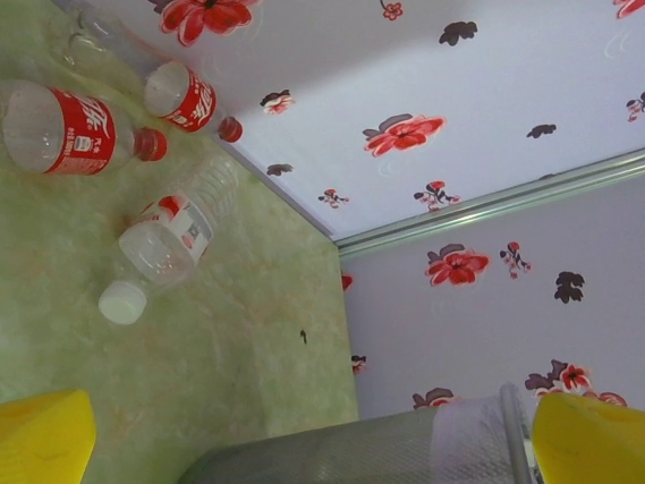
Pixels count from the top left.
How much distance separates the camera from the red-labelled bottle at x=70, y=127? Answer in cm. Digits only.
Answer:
30.0
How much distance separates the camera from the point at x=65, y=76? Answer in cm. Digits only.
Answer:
38.6
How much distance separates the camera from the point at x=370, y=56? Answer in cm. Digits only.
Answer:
52.9
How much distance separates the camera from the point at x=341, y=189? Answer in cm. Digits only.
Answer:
78.5
